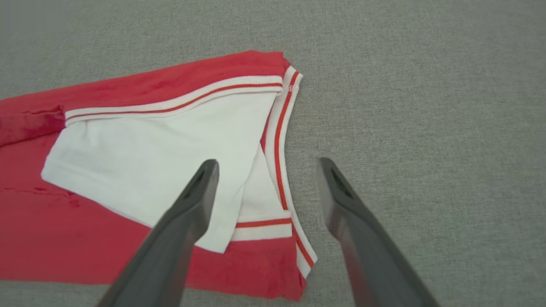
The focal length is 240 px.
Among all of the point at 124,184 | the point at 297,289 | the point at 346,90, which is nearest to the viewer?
the point at 297,289

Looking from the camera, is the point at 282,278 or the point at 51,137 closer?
the point at 282,278

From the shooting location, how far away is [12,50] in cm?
25.2

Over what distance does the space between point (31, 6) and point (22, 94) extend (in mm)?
163

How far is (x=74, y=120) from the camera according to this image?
199mm

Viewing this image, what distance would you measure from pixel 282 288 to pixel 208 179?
10.7 centimetres

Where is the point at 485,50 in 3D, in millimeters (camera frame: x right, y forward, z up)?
(188, 217, 91)

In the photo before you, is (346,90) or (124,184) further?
(346,90)

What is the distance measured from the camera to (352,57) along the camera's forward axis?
0.713 feet

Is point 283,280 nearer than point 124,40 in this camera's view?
Yes

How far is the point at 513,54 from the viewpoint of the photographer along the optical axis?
0.215m

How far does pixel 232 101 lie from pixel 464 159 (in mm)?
178

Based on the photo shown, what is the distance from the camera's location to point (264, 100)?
0.189 meters

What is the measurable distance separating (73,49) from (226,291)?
0.938 ft

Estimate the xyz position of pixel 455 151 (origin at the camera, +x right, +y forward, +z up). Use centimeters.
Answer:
(13.5, 18.7, 0.1)

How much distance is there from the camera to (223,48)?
22.7 centimetres

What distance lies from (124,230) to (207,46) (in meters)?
0.177

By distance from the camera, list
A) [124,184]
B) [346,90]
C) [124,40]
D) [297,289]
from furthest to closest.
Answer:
[124,40], [346,90], [124,184], [297,289]

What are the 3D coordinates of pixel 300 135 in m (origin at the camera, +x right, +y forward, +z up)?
(0.021, 0.194, 0.014)

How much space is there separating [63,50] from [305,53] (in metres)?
0.259

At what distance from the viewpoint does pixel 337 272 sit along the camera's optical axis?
16.7cm

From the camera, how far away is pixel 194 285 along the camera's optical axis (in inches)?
6.40

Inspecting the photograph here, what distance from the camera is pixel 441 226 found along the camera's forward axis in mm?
172
